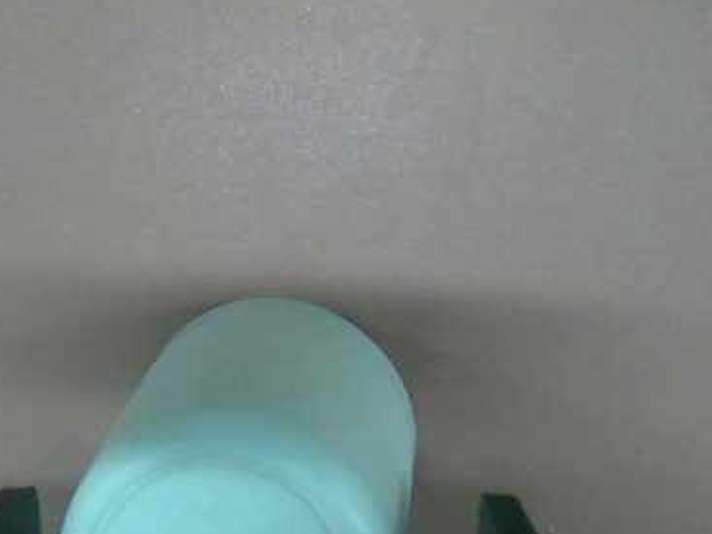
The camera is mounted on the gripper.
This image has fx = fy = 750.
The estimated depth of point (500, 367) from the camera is 202 mm.
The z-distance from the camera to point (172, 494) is 117 mm.
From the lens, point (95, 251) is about 199 mm away.
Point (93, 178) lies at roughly 198 mm from the camera.
